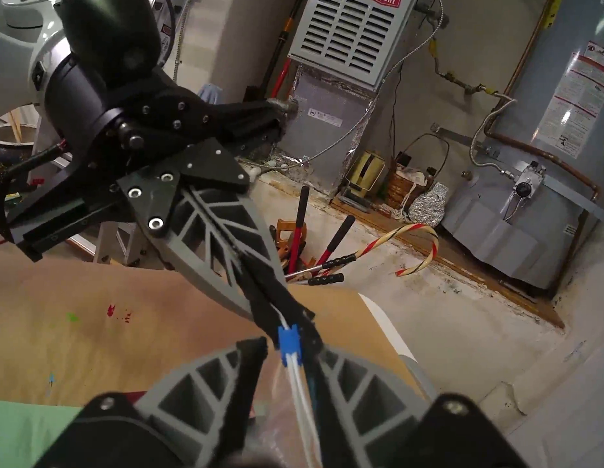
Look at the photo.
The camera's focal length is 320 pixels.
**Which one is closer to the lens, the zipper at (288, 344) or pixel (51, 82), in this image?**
The zipper at (288, 344), by the look of it.

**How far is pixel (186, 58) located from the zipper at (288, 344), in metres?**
That's roughly 1.428 metres.

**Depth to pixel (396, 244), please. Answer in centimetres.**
Roughly 123.7 centimetres from the viewpoint.

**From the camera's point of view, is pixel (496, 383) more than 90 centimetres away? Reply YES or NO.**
YES

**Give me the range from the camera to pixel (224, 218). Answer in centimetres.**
Close to 16.0 centimetres.

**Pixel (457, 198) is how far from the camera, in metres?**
1.470 metres, roughly.

